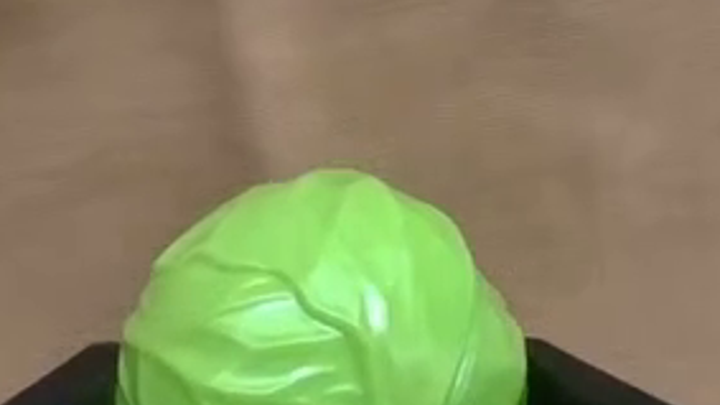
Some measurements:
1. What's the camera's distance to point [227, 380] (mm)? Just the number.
85
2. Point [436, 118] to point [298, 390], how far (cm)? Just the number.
5.3
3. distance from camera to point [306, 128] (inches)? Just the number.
4.8
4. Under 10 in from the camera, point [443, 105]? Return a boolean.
True
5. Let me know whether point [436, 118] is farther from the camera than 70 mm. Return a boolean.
True
